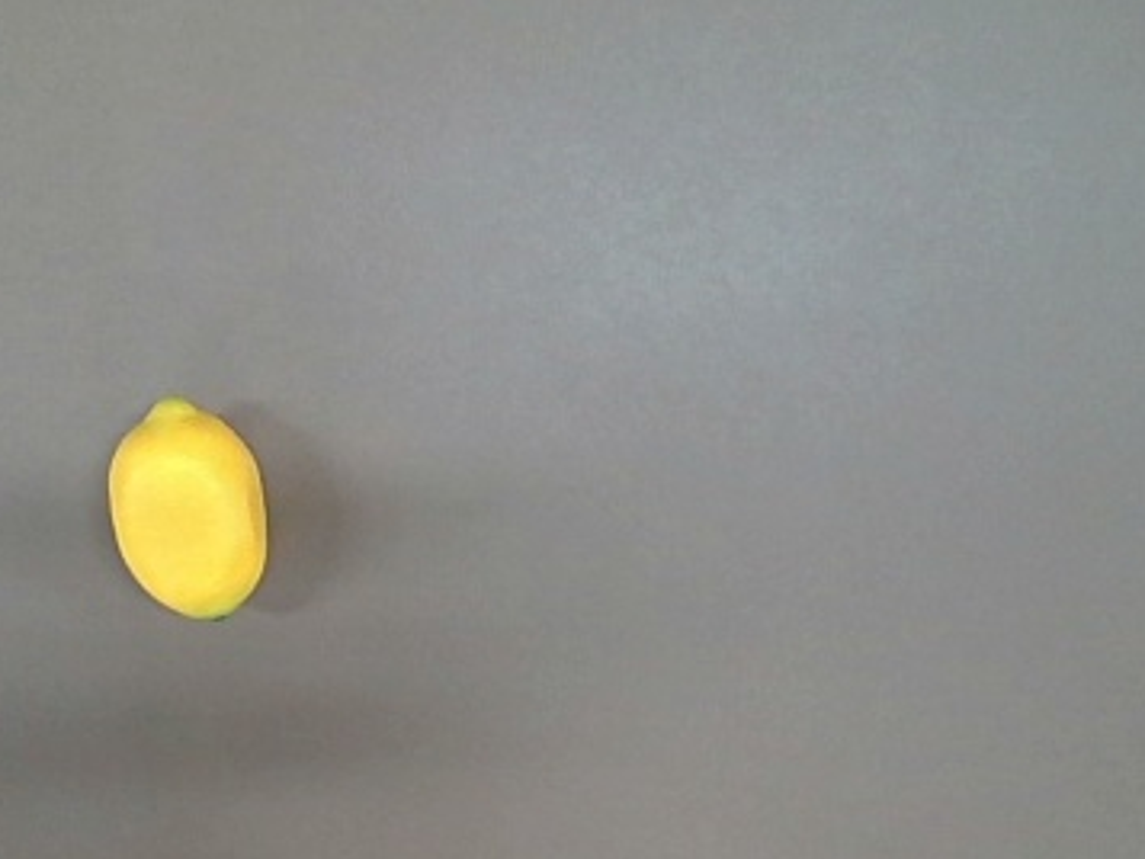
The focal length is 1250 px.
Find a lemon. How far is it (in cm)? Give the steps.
Pixel: (187, 479)
Endpoints: (187, 402), (187, 613)
Size in the image = 613 - 402 = 211 px
True size: about 8.6 cm
Distance from the camera = focal length * true size / size in the image = 1250 * 8.6 / 211 = 50.9 cm
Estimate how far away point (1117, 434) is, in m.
0.524
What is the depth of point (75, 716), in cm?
56.6
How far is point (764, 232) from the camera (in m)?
0.511
